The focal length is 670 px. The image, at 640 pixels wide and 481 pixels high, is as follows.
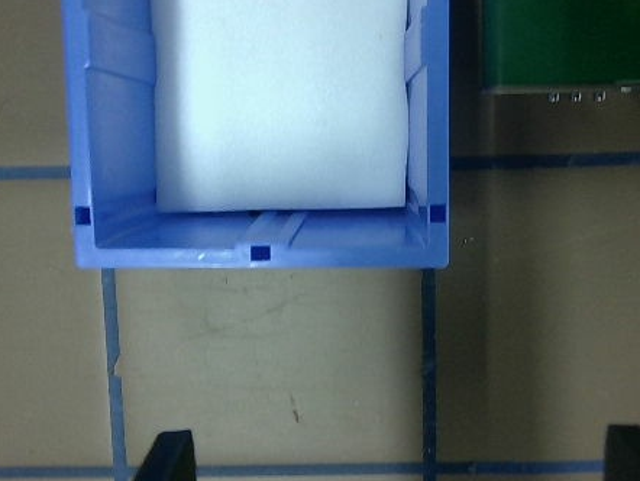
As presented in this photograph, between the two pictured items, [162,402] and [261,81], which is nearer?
[261,81]

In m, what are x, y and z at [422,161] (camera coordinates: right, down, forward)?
(0.057, -0.044, 0.373)

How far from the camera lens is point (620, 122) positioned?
0.467 m

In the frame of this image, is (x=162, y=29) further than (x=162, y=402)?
No

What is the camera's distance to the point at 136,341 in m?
0.520

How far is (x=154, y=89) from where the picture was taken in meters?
0.450

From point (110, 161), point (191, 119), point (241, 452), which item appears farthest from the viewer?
point (241, 452)

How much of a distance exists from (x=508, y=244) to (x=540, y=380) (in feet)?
0.351

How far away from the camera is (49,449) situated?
541 millimetres

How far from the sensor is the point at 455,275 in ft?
1.624

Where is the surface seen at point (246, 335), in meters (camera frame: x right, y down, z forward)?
(-0.055, 0.071, 0.514)

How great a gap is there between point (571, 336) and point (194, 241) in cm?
29.0

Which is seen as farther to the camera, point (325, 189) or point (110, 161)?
point (325, 189)

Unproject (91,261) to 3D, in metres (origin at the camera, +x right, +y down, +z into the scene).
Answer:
(-0.122, 0.011, 0.365)

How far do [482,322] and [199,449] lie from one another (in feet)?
0.786

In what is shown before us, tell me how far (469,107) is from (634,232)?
0.496 feet

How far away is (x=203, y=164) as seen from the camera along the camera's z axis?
457 millimetres

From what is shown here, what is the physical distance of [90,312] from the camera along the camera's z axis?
0.519m

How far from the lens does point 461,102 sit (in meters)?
0.472

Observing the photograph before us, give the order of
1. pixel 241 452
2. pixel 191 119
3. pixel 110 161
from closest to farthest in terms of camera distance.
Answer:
pixel 110 161
pixel 191 119
pixel 241 452

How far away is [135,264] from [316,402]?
0.213 meters

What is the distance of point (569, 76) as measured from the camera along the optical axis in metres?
0.398

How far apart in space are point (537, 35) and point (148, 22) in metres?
0.251
